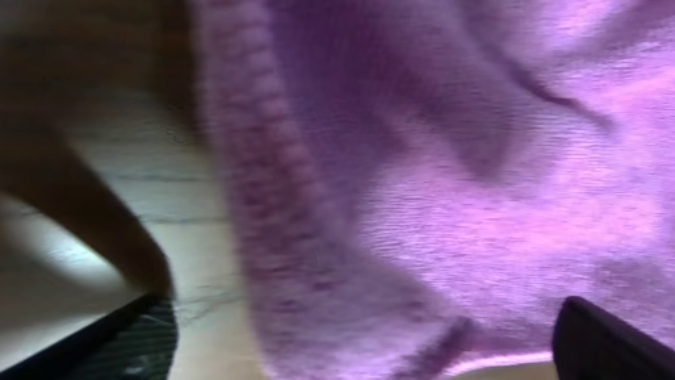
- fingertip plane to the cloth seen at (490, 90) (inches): 1.6
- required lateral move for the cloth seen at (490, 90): right
